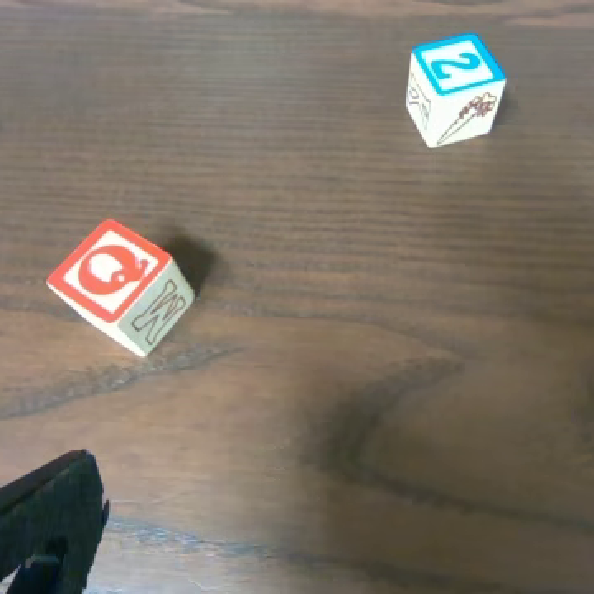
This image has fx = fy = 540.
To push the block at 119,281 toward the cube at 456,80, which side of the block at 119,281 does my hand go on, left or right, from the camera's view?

left

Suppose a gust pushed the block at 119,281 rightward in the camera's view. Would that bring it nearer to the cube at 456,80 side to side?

yes

